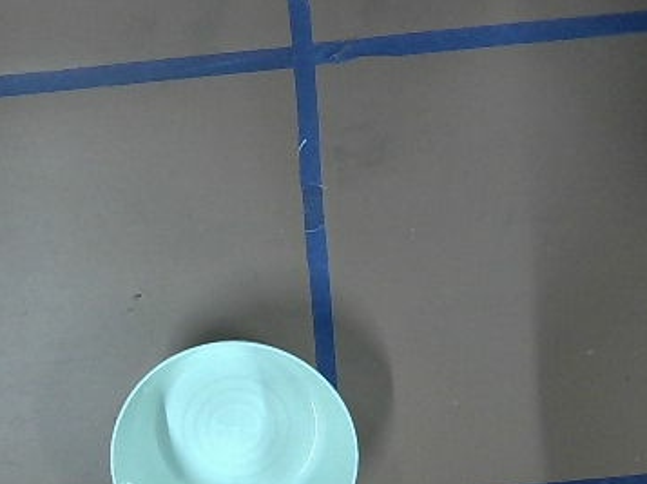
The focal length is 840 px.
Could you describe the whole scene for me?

A flat grey-brown surface is divided by strips of blue tape, two of which cross near the top. A shiny mint-green bowl sits at the bottom edge, partly cut off by the frame and casting a soft shadow. The rest of the surface is mostly bare, apart from a few small specks.

How distant is the mint-green bowl @ (x=232, y=454) from the point at (x=405, y=194)? Round it.

16 centimeters

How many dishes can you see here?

There is one dish in view.

What's the range from the camera to the mint-green bowl @ (x=232, y=454)? Round it.

44 centimeters

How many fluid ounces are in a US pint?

There are 16 US fluid ounces in a US pint.

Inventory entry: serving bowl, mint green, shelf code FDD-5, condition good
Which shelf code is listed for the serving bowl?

The shelf code is FDD-5.

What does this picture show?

It shows a round, pale mint-green bowl on a grey-brown surface marked with strips of blue tape.

